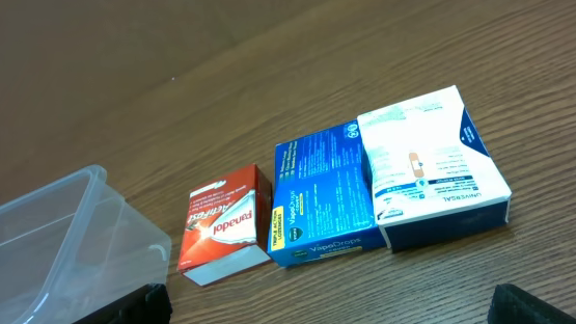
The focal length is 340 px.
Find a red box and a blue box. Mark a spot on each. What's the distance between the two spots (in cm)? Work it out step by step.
Red box: pixel (227, 223), depth ≈ 25.9 cm
Blue box: pixel (324, 227), depth ≈ 22.5 cm
Difference across the image ≈ 7.4 cm
Depth difference = 25.9 − 22.5 = 3.4 cm
Total distance = √(difference across the image² + depth difference²) = √(7.4² + 3.4²) = 8.1 cm
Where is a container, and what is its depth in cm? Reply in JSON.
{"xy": [82, 249], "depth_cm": 21.1}
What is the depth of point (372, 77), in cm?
37.1
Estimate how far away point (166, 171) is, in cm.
41.1
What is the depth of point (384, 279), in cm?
22.6
